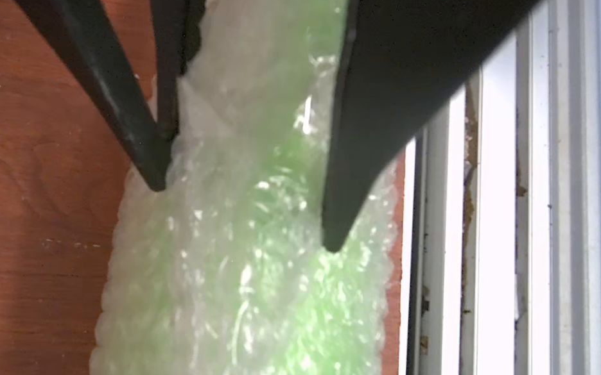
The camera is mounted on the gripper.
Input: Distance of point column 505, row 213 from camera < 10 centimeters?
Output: no
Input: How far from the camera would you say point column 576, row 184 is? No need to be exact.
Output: around 26 centimeters
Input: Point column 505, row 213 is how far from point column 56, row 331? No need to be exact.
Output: around 22 centimeters
